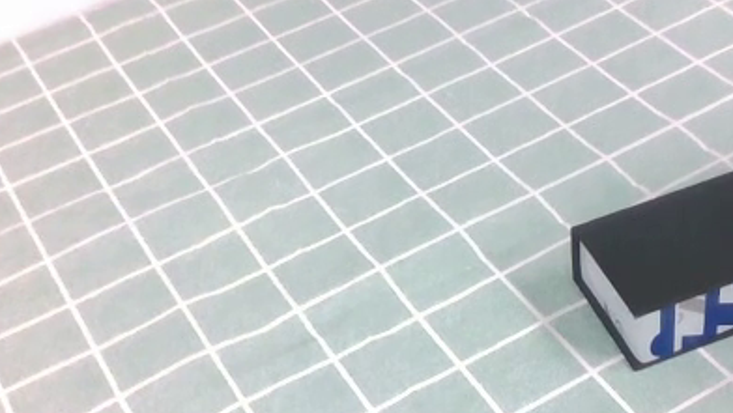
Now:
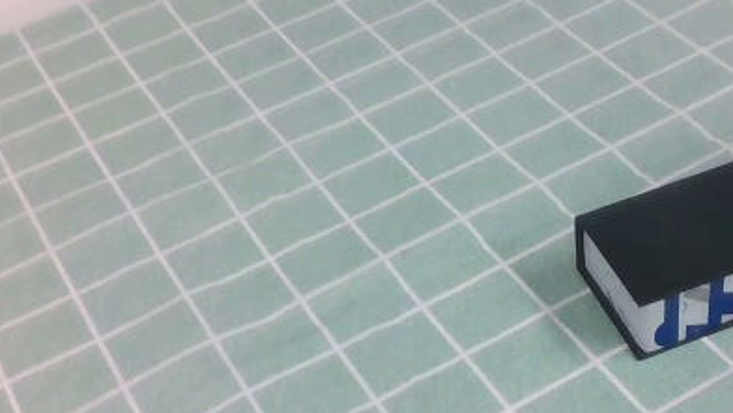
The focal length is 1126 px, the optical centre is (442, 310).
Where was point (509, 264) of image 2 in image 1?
[505, 274]
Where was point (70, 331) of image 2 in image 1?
[66, 341]
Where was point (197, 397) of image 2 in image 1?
[193, 407]
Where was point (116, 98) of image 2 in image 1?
[113, 107]
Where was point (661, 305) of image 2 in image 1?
[656, 316]
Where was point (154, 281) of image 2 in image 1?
[151, 291]
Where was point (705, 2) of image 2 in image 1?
[701, 14]
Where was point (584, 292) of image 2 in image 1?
[580, 302]
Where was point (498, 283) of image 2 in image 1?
[494, 293]
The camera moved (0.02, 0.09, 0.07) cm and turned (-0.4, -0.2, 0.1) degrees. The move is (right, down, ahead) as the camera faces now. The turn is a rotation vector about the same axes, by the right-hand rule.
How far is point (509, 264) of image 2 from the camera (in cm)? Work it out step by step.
Same point in image 1: (505, 274)
Lens distortion: small
Without the rotation = (505, 274) rotated by (0.4, 0.2, -0.1) degrees = (509, 266)
Parallax in y = 266 − 264 = 2 px, too small to triangulate
Estimated depth ≈ 53.5 cm
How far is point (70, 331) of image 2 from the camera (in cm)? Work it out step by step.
Same point in image 1: (66, 341)
Lens distortion: small
Without the rotation = (66, 341) rotated by (0.4, 0.2, -0.1) degrees = (70, 334)
Parallax in y = 334 − 331 = 3 px, too small to triangulate
Estimated depth ≈ 54.2 cm
